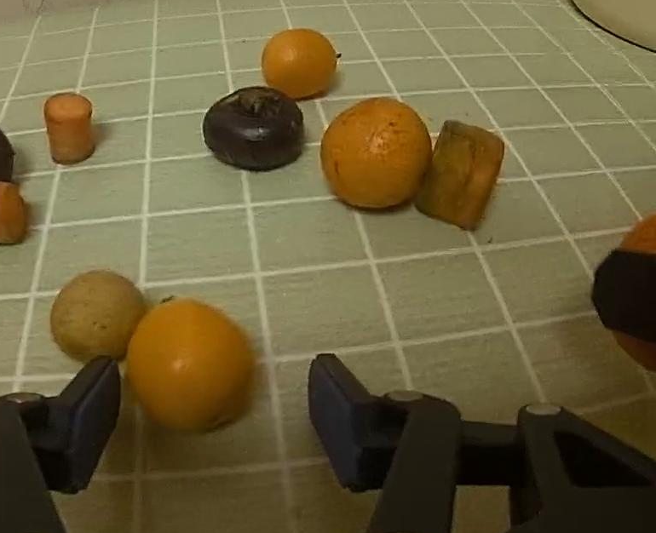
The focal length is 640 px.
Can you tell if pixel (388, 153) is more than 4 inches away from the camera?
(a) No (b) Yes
b
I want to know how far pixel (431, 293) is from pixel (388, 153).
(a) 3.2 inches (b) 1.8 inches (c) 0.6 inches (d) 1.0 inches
b
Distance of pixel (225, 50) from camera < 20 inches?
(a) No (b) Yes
b
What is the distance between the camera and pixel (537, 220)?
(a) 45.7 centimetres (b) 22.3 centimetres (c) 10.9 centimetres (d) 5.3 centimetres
b
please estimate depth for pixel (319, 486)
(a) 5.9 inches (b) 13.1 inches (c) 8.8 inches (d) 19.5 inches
a
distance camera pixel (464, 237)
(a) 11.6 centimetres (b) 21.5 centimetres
b
